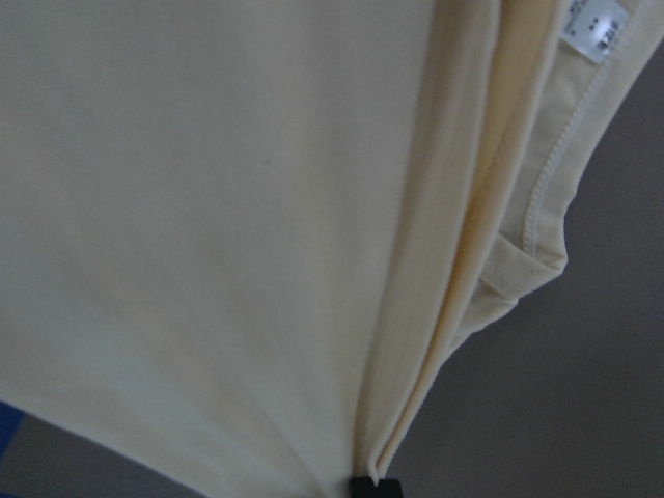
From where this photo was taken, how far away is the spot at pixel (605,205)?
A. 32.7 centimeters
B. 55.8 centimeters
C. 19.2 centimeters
C
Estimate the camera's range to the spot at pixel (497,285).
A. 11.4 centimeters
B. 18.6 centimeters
B
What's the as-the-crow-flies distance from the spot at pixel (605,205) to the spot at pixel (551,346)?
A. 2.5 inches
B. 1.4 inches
A
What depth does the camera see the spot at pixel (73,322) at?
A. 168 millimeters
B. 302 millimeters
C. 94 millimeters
A
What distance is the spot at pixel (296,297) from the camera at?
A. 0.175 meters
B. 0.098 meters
A
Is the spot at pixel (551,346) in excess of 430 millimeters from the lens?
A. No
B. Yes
A
